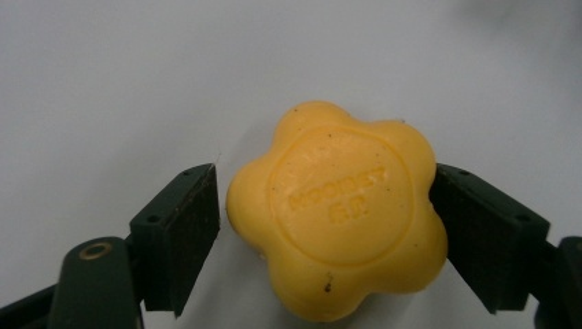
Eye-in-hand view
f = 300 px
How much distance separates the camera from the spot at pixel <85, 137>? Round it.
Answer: It's roughly 13 cm from the lens.
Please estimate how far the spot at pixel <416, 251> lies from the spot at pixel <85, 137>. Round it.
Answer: 14 cm
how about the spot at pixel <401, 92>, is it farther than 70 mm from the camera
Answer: Yes.
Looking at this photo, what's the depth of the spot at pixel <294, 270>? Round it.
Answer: It's 8 cm away.
